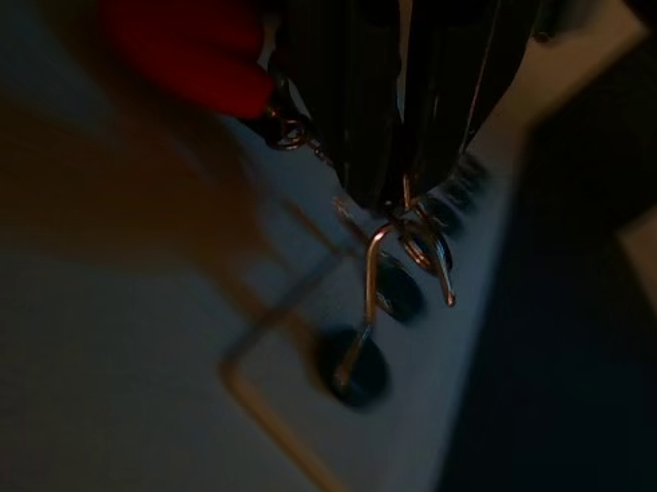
depth from camera for the spot at (x=181, y=38)
Give it in mm.
=> Approximately 87mm.
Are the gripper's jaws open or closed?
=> The dark jaws look closed or nearly closed at their tips.
How far away from the viewer does the spot at (x=312, y=318) sit? Give it in mm.
=> Approximately 111mm.
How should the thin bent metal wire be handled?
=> Gently, without bending it further.
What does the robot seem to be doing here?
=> Handling a small bent metal wire piece near a row of dark round spots.
